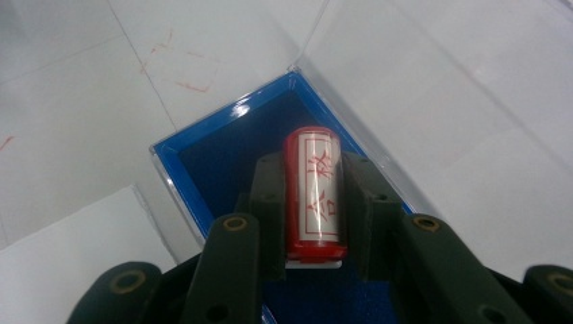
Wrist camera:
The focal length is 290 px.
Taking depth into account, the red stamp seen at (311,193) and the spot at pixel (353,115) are 0.10 metres apart.
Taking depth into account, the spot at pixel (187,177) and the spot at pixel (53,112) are 0.09 metres apart.
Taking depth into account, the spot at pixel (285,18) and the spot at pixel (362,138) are 0.10 metres apart.
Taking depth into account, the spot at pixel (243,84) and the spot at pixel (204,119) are 0.04 metres apart.
